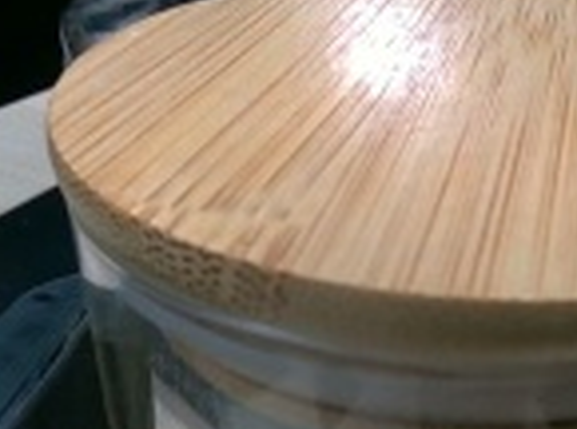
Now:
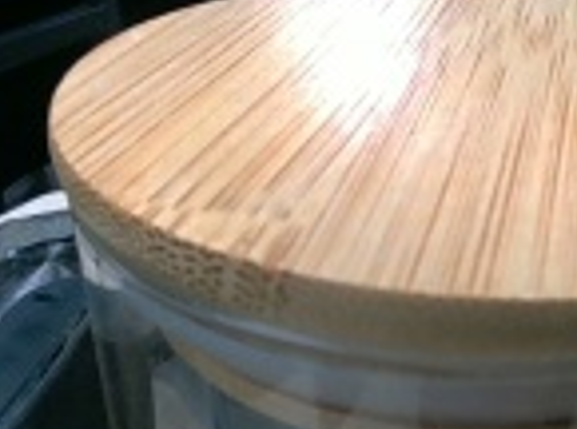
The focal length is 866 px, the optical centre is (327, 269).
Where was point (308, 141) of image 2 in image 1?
moved
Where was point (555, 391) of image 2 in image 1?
on the gripper
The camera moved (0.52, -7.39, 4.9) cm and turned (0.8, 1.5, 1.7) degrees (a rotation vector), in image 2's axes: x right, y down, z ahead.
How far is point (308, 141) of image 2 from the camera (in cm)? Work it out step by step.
In image 1: it moved, so can't triangulate
Depth by eye ≈ 6.6 cm
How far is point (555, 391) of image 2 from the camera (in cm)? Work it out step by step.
In image 1: it moves with the camera, so can't triangulate
Depth by eye ≈ 5.3 cm
